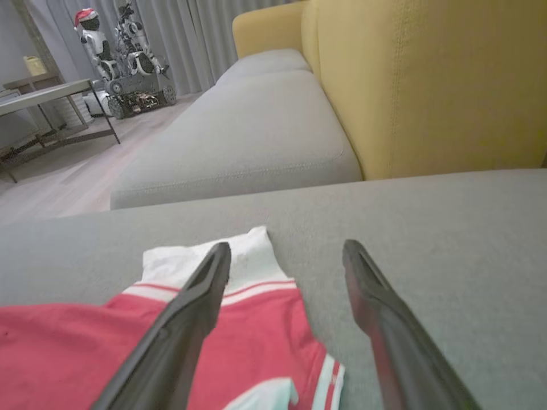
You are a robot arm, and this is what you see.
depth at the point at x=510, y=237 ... 0.248 meters
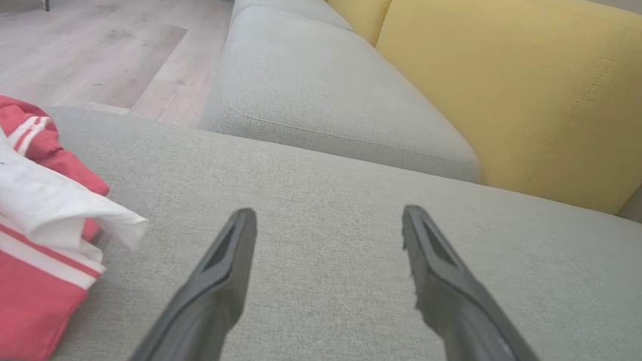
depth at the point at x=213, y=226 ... 0.307 meters
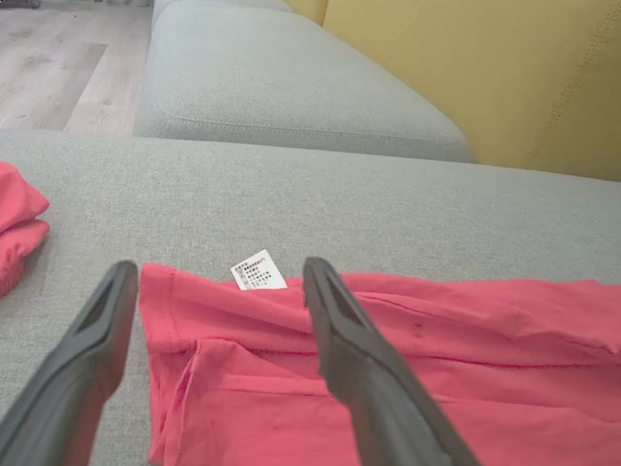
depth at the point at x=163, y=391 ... 0.191 meters
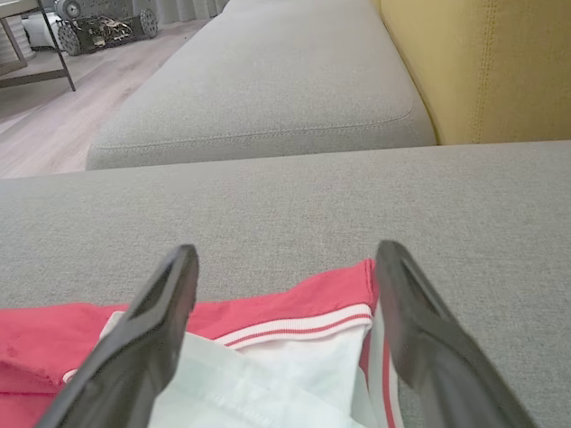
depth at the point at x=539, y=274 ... 0.283 meters
